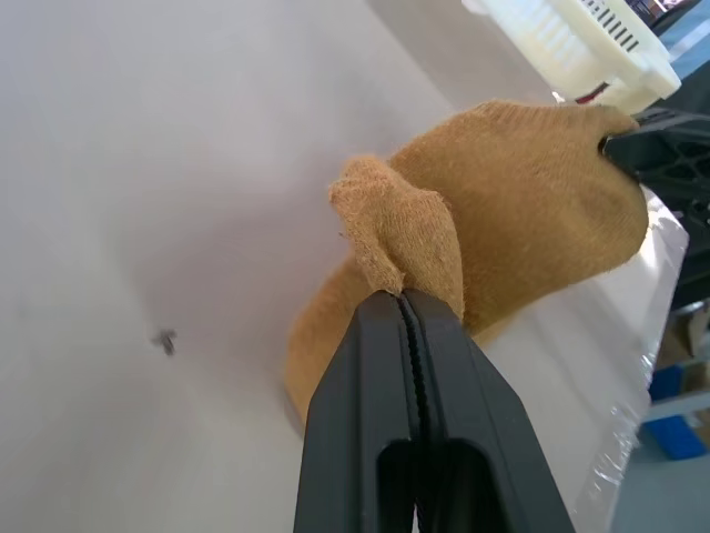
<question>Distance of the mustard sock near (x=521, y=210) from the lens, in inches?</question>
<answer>5.7 inches.</answer>
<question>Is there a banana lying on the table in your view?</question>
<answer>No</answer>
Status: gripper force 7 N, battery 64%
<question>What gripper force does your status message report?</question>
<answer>The status message reports a gripper force of 7 N.</answer>
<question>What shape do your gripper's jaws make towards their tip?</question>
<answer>A tapered wedge</answer>
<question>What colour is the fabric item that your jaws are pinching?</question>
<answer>The fabric item is a mustard or orange-brown colour.</answer>
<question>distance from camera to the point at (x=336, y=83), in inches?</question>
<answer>10.3 inches.</answer>
